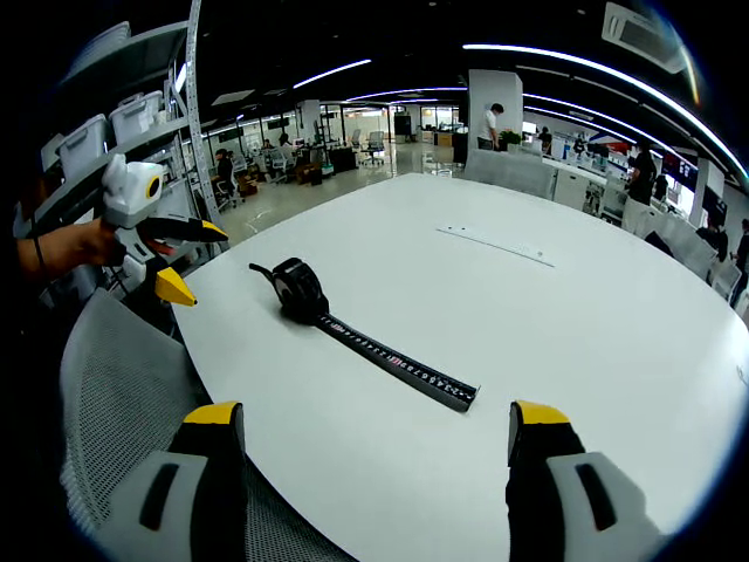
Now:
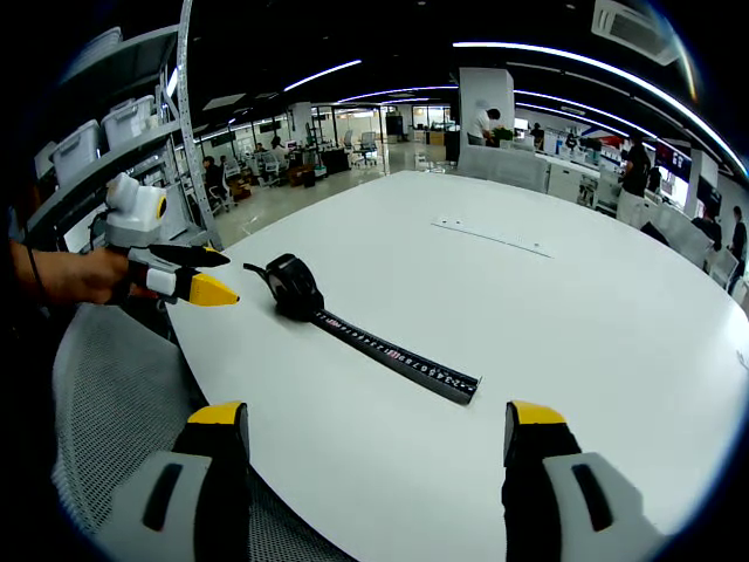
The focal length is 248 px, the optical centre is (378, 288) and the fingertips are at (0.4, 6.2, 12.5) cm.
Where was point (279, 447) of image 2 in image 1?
[279, 446]
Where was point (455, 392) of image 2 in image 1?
[454, 400]
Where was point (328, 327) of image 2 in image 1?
[332, 331]
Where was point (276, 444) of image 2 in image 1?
[275, 443]
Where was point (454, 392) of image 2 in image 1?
[453, 400]
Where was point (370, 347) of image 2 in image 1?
[373, 352]
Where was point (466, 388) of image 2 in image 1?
[464, 396]
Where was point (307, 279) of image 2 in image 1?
[313, 284]
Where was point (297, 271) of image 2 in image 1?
[304, 275]
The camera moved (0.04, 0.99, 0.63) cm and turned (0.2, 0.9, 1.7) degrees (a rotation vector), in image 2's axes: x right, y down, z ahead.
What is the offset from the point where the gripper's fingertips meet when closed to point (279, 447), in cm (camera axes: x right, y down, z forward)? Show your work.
In image 1: (279, 446)
Lens distortion: too large to triangulate
Depth ≈ 19.9 cm
Right of the camera ≈ -10.1 cm
Down from the camera ≈ 16.2 cm
Offset = (right, down, depth) − fingertips = (-10.1, 16.2, 19.9) − (0.4, 6.2, 12.5) = (-10.5, 10.0, 7.4) cm
Between the fingers? no
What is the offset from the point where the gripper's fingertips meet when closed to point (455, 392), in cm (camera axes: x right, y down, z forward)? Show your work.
In image 1: (454, 400)
Lens distortion: too large to triangulate
Depth ≈ 22.9 cm
Right of the camera ≈ 7.9 cm
Down from the camera ≈ 10.7 cm
Offset = (right, down, depth) − fingertips = (7.9, 10.7, 22.9) − (0.4, 6.2, 12.5) = (7.5, 4.5, 10.4) cm
Between the fingers? no
